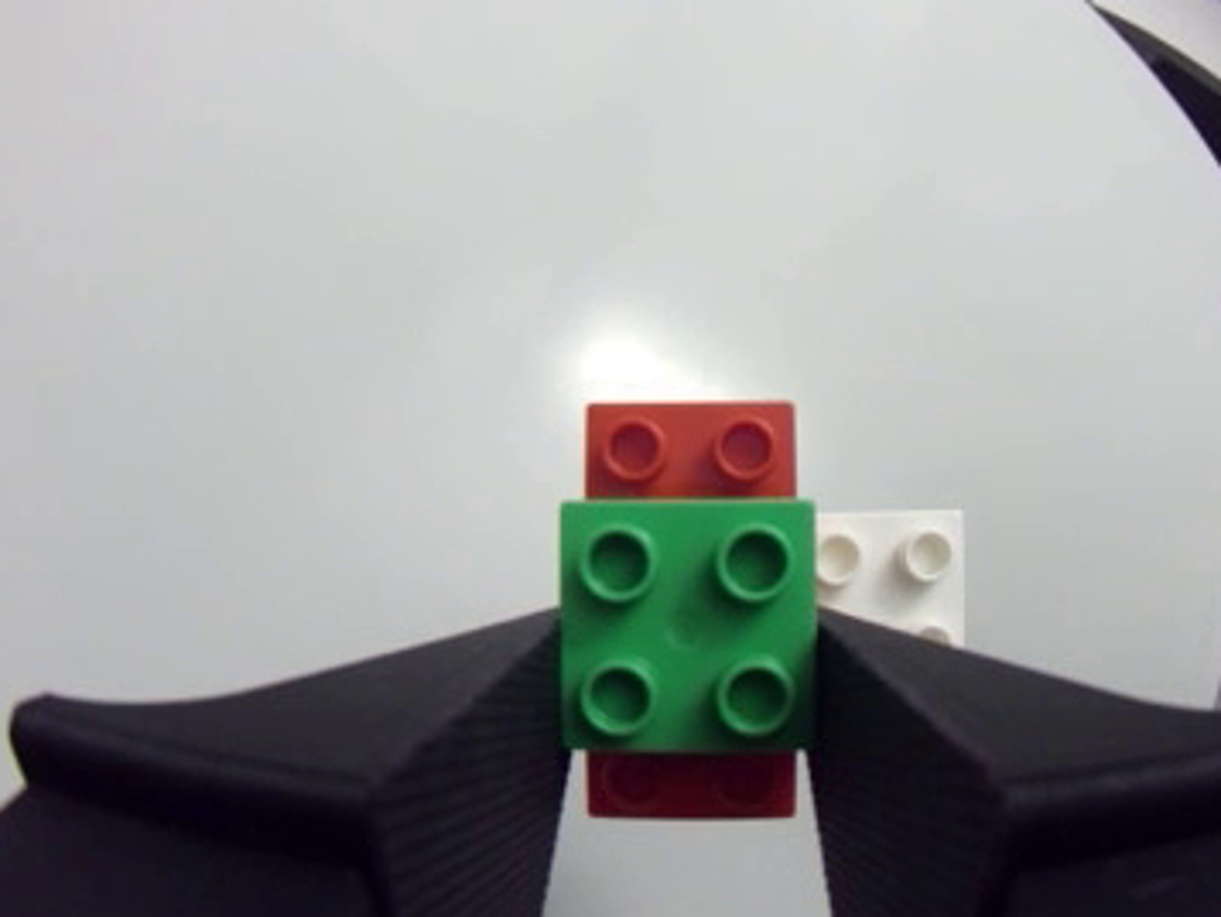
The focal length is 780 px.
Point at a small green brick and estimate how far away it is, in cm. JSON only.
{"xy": [685, 573], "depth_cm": 9.8}
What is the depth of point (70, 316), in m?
0.228
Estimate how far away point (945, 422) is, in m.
0.333
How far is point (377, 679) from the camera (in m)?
0.067
